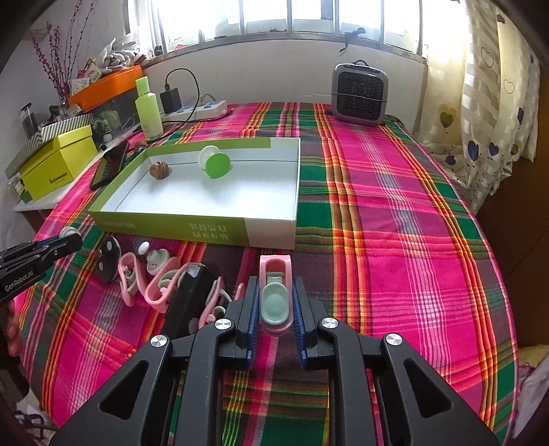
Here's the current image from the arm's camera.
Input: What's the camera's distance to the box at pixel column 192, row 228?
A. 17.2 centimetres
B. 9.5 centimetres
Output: A
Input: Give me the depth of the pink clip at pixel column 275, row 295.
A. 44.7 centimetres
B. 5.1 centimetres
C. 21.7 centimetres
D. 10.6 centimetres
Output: D
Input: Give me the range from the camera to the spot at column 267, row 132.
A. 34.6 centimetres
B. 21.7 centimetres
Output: A
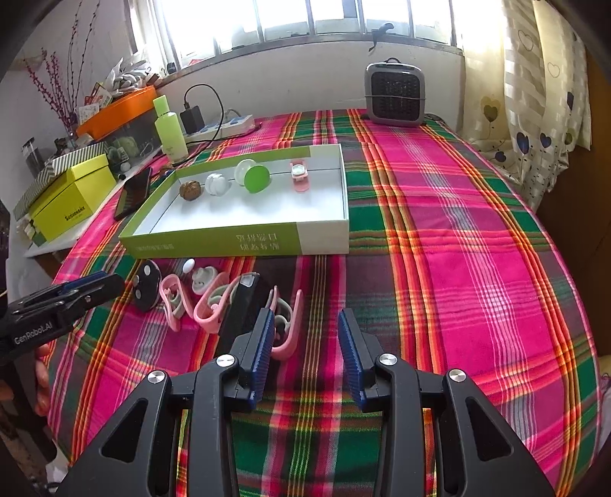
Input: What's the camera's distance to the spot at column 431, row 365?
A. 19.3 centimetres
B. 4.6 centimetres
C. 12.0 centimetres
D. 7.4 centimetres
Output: C
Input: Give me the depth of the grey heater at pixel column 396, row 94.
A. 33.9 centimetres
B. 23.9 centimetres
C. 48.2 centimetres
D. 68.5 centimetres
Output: A
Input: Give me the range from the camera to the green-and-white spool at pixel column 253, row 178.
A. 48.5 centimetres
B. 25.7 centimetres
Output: B
